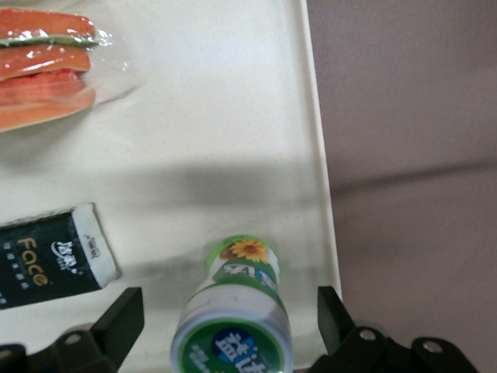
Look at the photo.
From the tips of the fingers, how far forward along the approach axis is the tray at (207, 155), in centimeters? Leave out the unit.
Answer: 4.6
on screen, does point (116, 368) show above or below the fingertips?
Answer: below
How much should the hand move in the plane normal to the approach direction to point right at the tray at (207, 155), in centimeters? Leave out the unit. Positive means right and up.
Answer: -1.9, 6.8
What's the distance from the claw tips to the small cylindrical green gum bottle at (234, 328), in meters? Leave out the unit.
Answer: 0.034
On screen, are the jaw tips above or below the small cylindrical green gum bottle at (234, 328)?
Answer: above
